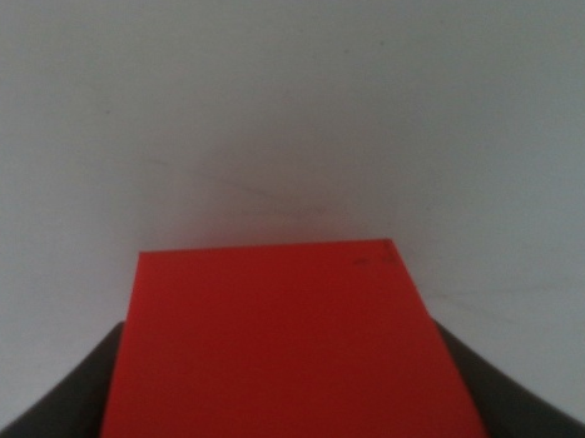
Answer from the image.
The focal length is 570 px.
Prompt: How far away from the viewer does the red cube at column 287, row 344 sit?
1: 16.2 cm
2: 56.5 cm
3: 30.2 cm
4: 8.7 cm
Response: 4

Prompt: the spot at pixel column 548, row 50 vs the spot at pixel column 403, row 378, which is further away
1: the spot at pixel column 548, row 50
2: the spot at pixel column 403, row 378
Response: 1

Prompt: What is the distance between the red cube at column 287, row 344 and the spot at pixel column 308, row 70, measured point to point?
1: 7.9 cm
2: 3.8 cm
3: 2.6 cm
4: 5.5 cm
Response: 4

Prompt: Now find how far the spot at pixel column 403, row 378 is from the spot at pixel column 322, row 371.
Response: 1.2 cm.

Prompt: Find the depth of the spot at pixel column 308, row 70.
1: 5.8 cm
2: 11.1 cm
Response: 2

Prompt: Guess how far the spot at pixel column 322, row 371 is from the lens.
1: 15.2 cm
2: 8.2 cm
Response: 2

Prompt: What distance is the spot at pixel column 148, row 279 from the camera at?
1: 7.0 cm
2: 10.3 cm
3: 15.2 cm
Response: 2

